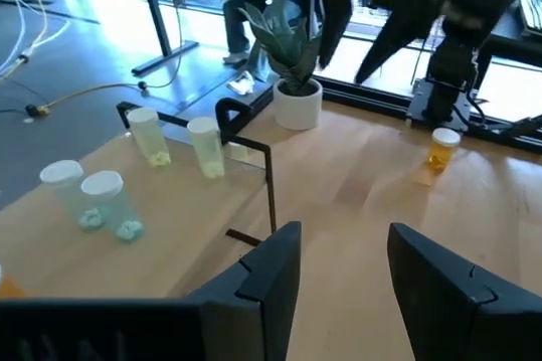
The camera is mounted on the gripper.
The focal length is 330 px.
<question>Which is it in the photo: is the white-capped medicine bottle at (103, 185) to the left or to the right of the orange bottle at (10, 291)?
A: left B: right</question>
<answer>B</answer>
<question>which way from the gripper is the white cap at (64, 170) in the image, left or right?
A: left B: right</question>
<answer>A</answer>
<question>In this photo, would you say the orange bottle at (10, 291) is down or up from the white-capped medicine bottle at (103, 185)?
A: down B: up</question>
<answer>A</answer>
<question>Ignoring horizontal offset, is the orange bottle at (10, 291) down or up from the white cap at (64, 170) in the frame?
A: down B: up</question>
<answer>A</answer>
